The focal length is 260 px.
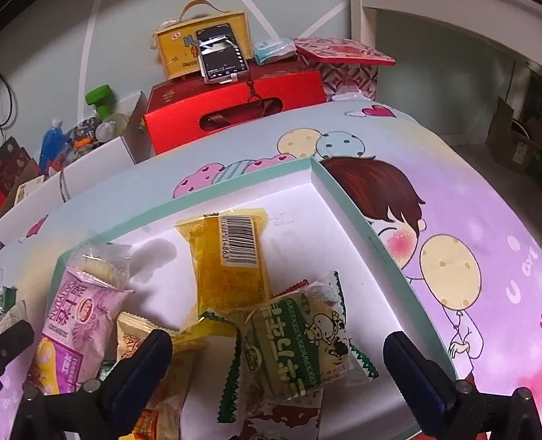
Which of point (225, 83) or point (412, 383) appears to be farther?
point (225, 83)

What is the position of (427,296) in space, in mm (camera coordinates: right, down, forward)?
(114, 51, 154)

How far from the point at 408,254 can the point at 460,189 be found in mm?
122

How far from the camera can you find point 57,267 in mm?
201

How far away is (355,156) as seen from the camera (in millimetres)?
264

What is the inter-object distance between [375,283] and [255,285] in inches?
3.56

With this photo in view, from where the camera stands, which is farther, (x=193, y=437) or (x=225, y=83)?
(x=225, y=83)

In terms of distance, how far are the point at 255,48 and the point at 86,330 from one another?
1.996 ft

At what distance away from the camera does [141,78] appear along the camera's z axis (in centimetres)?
53.8

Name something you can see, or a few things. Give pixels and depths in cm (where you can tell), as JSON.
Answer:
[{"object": "orange packet", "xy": [155, 420], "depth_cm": 10.1}, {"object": "yellow barcode packet", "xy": [229, 267], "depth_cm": 14.8}, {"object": "green-and-yellow biscuit packet", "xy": [295, 350]}, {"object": "tray", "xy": [370, 234], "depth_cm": 17.3}, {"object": "brown-and-white packet", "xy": [283, 433], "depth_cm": 9.5}, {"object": "pink roll packet", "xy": [72, 330], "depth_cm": 11.4}]

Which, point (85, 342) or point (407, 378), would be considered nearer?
point (407, 378)

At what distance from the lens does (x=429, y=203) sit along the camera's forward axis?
210 mm

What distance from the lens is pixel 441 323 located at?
13.8cm

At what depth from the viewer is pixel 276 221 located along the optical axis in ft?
0.743

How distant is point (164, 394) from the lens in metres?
0.115

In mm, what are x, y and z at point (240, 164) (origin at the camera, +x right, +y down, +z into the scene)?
(-36, -67, 298)

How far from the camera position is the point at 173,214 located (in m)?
0.233

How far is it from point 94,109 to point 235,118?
0.458 meters
